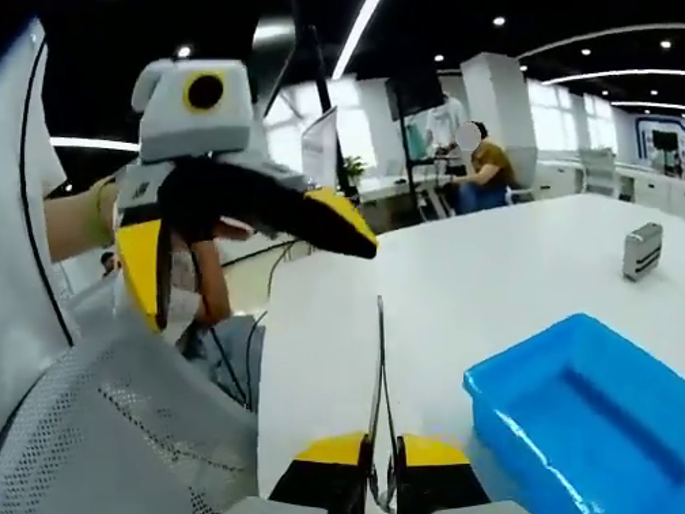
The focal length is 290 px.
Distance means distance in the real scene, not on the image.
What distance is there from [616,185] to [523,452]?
278.6 cm

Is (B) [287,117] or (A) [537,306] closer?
(A) [537,306]

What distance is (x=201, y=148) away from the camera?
16.4 cm

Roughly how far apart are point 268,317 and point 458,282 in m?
0.289

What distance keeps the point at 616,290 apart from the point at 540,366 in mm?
226

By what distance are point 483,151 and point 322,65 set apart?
1.466 metres

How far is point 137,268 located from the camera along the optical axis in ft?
0.300

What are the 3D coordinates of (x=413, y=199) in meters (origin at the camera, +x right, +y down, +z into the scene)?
(0.488, -0.412, 1.941)

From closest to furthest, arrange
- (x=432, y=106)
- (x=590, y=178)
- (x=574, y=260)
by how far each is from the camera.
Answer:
(x=574, y=260)
(x=432, y=106)
(x=590, y=178)

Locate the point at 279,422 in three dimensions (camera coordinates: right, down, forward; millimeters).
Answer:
(-60, 141, 217)

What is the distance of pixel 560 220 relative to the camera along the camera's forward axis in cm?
53.8

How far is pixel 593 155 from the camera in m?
1.751

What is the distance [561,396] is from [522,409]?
1.41 inches

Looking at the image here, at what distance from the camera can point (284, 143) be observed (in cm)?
388.3

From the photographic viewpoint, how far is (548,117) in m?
3.647

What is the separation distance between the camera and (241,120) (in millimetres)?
169

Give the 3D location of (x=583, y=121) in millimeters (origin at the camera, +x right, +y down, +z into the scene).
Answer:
(4453, -2880, 3624)

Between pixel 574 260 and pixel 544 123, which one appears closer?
pixel 574 260

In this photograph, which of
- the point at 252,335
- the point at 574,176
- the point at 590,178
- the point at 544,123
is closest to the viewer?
the point at 252,335

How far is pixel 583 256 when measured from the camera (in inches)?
13.83

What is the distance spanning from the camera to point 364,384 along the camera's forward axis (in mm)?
240

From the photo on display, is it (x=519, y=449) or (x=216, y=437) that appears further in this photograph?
(x=216, y=437)

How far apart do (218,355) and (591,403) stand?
2.574 feet
